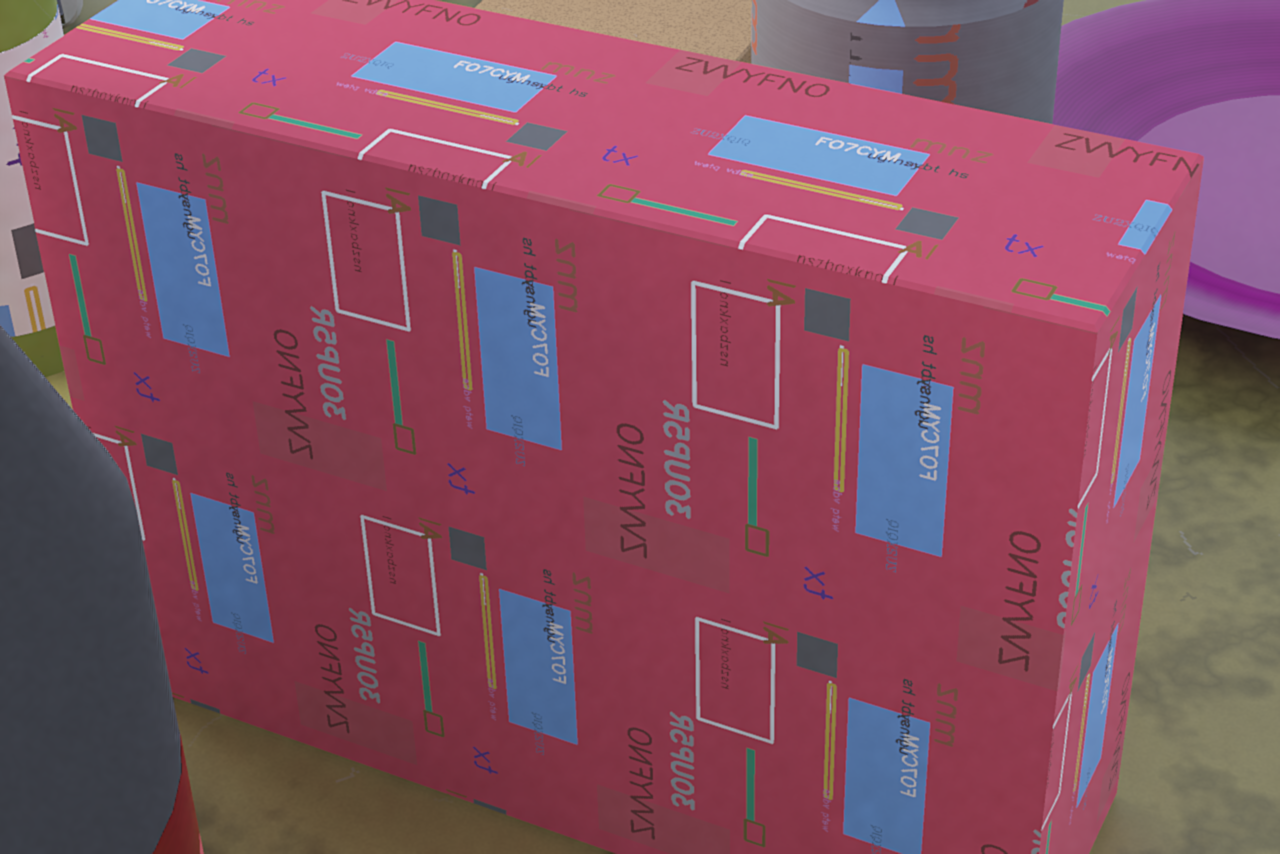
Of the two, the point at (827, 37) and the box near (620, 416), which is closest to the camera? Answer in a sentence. From the camera's viewpoint, the closer of the point at (827, 37) and the box near (620, 416) is the box near (620, 416).
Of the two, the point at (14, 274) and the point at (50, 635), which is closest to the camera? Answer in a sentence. From the camera's viewpoint, the closer of the point at (14, 274) and the point at (50, 635) is the point at (50, 635).
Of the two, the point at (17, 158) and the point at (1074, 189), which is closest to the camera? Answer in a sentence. From the camera's viewpoint, the closer of the point at (17, 158) and the point at (1074, 189) is the point at (1074, 189).
